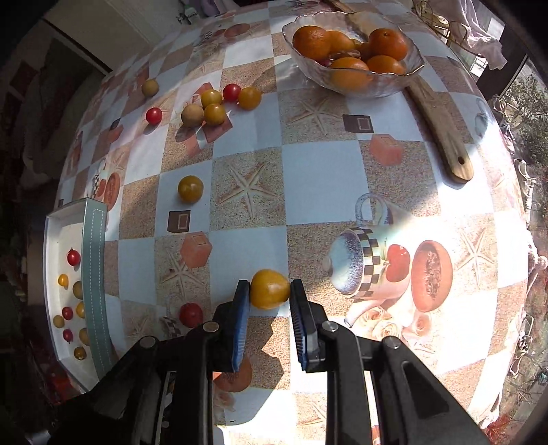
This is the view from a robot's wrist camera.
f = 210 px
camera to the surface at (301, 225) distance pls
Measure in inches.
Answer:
5.9 inches
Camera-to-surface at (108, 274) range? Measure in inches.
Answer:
7.8 inches
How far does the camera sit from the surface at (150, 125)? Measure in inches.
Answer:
8.3 inches
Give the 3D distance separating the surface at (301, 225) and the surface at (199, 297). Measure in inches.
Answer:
4.0 inches
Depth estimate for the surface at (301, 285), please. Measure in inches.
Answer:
4.4 inches
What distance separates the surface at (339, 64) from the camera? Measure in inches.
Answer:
4.8 inches
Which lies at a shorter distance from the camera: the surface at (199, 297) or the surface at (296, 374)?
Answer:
The surface at (296, 374)
